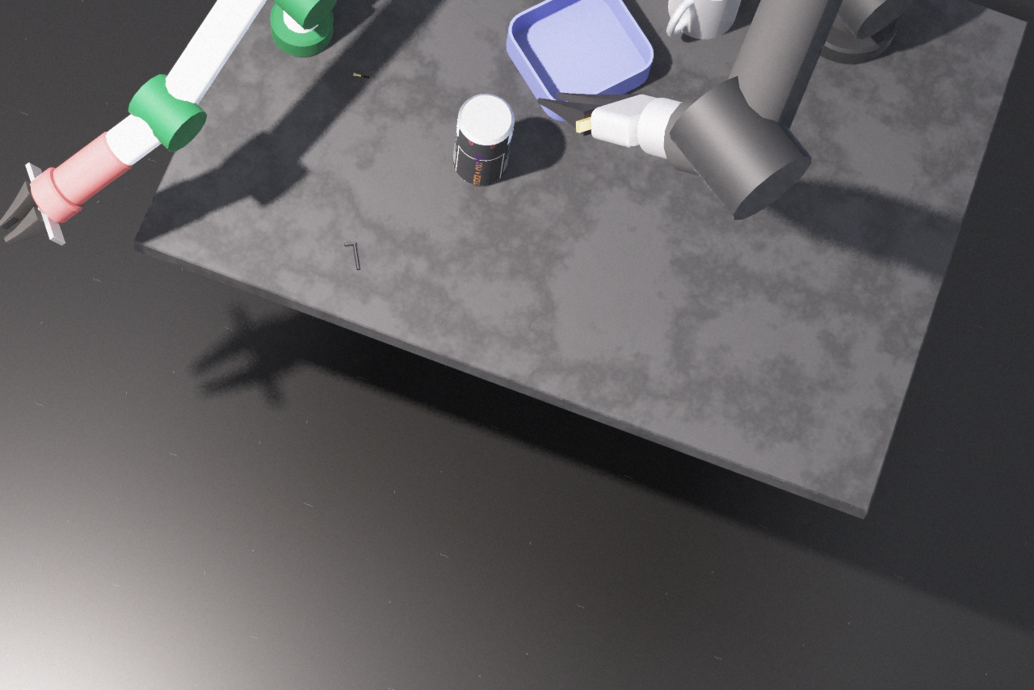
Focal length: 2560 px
The surface at <763, 42> closer than the tray located at <578, 48>?
[A] No
[B] Yes
-> B
The surface at <734, 108> closer than the mug located at <701, 17>?
[A] Yes
[B] No
-> A
The surface at <973, 413> closer than the can located at <483, 139>?
[A] Yes
[B] No
-> B
I'd like the distance from the camera to the surface at <836, 27>.
[A] 5.31m
[B] 3.14m
-> B
Determine whether the surface at <605, 261> is positioned at a distance of less than 6m from the camera.
[A] Yes
[B] No
-> A
depth of the surface at <682, 25>
[A] 1.47m
[B] 0.69m
[C] 3.14m
[D] 6.69m
-> C
